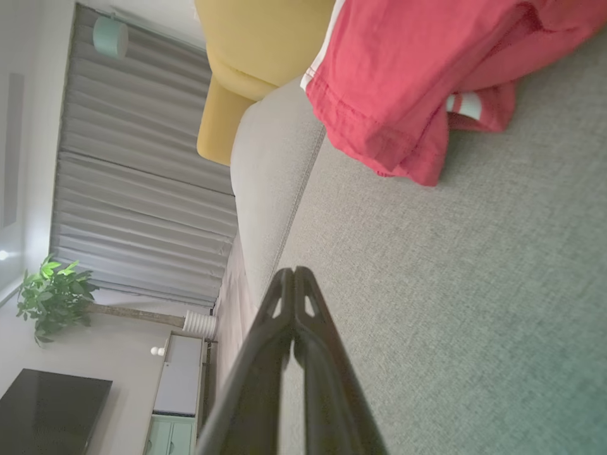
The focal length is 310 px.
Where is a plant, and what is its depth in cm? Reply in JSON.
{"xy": [55, 289], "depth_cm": 310.8}
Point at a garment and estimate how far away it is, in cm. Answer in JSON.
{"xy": [412, 52], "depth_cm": 15.5}
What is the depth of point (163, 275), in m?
4.031
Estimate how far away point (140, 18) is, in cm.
259.8
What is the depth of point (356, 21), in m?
0.192
